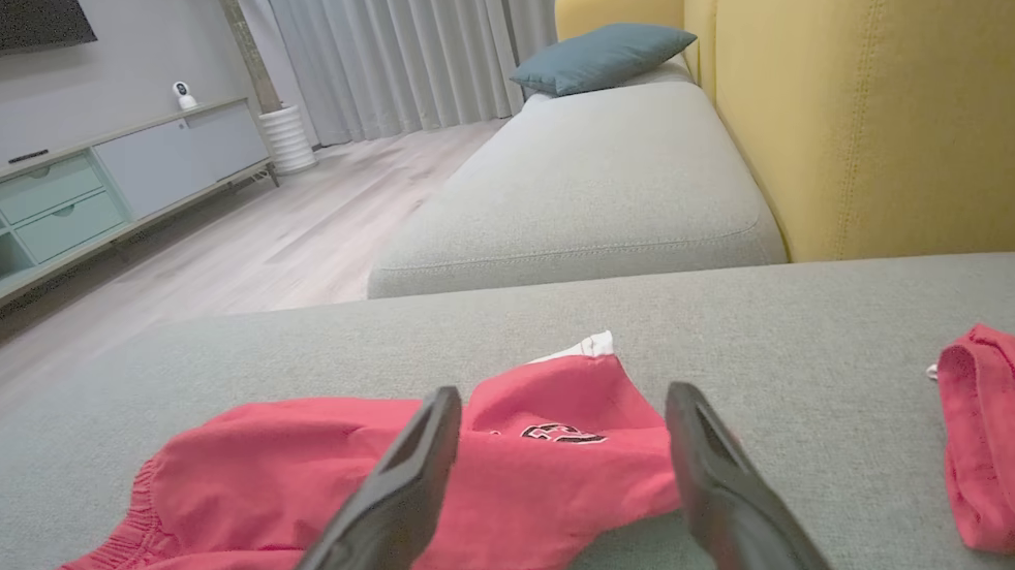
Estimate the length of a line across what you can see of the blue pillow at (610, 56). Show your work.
Real size: about 54.1 cm
Endpoints: (522, 88), (684, 30)
Size in the image = sqrt((684 - 522)^2 + (88 - 30)^2) = 172 px
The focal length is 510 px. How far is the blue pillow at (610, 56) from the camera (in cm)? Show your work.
Depth = focal length * real size / size in the image = 510 * 54.1 / 172 = 160.4 cm
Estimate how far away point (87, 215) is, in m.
1.938
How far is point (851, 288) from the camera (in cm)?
37.0
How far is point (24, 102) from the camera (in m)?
1.976
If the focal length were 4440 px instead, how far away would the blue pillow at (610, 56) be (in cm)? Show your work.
Depth = focal length * real size / size in the image = 4440 * 54.1 / 172 = 1396.5 cm
